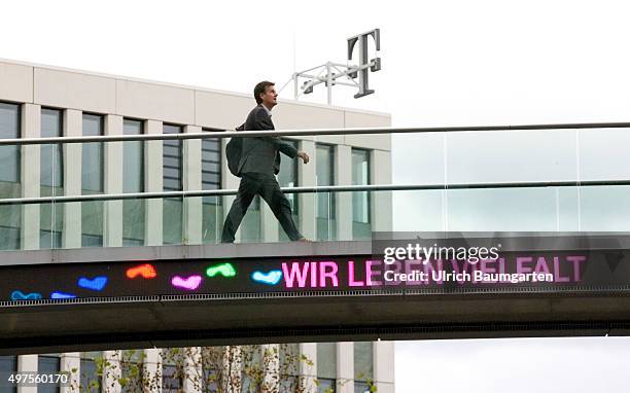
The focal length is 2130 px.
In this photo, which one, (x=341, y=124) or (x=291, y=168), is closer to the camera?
(x=291, y=168)

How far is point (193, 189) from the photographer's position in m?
23.1

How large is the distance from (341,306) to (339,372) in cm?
4389

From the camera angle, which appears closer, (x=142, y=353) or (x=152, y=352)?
(x=142, y=353)

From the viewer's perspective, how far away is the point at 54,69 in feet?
199

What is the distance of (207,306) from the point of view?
2273cm

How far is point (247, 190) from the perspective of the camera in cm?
2273

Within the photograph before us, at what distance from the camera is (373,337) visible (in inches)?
961

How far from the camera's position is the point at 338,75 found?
65.2 m

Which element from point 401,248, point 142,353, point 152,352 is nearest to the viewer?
point 401,248

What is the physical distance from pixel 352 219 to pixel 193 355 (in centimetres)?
2400

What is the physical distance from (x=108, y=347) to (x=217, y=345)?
1.28 m

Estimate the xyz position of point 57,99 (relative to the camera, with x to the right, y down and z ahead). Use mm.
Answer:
(-7395, -2790, 61094)

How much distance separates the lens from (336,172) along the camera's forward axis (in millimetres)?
22828

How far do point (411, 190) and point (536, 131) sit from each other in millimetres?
1479

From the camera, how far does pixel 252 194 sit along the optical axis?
22.8 metres

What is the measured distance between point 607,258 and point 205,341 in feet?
16.9

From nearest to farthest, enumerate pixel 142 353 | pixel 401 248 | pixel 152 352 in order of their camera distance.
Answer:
pixel 401 248 → pixel 142 353 → pixel 152 352

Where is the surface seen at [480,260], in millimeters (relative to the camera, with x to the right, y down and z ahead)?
(1712, 667, 22078)

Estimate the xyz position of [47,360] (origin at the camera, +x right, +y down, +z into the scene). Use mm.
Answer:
(-7477, 4596, 59625)

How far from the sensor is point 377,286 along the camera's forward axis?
22.1 metres

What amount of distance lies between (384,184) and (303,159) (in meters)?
0.91

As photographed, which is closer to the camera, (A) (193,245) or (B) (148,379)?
(A) (193,245)
